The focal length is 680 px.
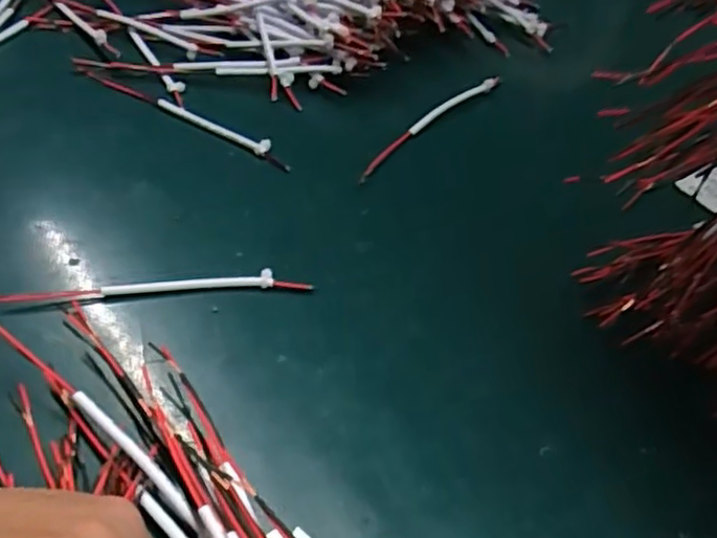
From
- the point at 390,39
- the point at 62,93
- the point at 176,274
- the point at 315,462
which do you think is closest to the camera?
the point at 315,462

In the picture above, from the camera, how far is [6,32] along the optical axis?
43.0 centimetres

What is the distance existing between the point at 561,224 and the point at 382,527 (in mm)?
184

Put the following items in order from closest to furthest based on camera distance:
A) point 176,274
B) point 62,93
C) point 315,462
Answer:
point 315,462 → point 176,274 → point 62,93

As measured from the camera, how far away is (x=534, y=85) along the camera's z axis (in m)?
0.445

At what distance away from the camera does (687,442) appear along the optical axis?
0.915 ft

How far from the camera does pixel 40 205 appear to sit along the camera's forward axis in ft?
1.068

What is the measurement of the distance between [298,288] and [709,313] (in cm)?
18.5

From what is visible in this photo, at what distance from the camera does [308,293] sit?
31.1 cm

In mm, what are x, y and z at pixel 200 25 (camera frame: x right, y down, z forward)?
(-103, -158, 440)

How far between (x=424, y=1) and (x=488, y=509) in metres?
0.323

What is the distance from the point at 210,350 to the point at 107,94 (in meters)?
0.196

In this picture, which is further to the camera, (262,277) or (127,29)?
(127,29)

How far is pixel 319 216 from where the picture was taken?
0.344m

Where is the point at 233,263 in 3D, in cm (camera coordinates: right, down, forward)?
(-5.8, -0.3, 31.8)

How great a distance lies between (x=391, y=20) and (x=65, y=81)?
0.669 feet

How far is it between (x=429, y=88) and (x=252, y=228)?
16.3 centimetres

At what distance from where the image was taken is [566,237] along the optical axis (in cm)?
34.4

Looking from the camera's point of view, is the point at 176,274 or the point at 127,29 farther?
the point at 127,29

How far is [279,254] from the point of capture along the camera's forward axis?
32.4cm

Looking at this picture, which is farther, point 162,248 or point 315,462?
point 162,248

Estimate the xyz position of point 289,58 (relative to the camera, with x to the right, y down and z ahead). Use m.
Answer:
(-0.043, -0.130, 0.419)

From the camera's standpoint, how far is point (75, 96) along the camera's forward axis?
39.3 centimetres
